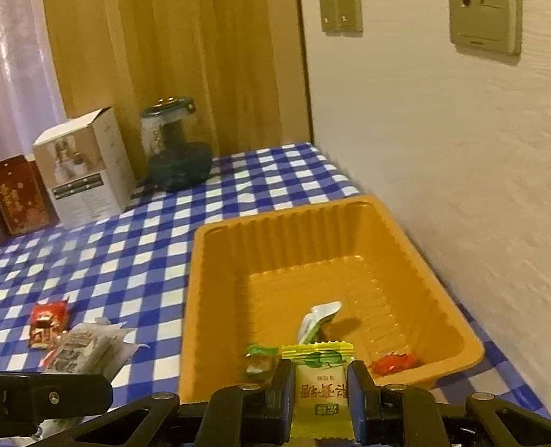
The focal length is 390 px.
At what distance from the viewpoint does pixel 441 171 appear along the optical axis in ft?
1.23

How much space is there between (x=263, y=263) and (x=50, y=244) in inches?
18.02

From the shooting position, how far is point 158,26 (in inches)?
27.48

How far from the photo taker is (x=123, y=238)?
62.1 centimetres

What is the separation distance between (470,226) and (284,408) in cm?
31.1

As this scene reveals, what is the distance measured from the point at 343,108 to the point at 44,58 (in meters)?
1.42

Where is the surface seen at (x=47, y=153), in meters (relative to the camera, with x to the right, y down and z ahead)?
(-0.416, -0.139, 0.631)

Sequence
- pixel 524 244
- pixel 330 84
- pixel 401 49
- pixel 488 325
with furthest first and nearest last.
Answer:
1. pixel 330 84
2. pixel 401 49
3. pixel 488 325
4. pixel 524 244

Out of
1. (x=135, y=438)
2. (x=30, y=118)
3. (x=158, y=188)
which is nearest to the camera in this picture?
(x=135, y=438)

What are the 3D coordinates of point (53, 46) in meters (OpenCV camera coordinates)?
(-0.458, -0.373, 0.661)

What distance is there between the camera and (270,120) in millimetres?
838

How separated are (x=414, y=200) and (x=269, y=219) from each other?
0.563 ft

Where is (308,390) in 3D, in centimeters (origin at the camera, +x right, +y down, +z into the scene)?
(1.1, 5.6, 12.5)

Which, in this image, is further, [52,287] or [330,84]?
[330,84]

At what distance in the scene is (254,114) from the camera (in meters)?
0.83

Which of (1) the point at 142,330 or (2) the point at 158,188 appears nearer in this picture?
(1) the point at 142,330

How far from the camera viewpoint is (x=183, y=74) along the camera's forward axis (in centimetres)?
75.4

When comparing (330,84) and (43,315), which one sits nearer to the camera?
(43,315)

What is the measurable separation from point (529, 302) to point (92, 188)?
68.8 cm

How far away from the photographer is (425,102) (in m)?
0.38

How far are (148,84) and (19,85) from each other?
1113 millimetres

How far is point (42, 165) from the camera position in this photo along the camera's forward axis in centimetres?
64.1

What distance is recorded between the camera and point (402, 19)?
37.4cm
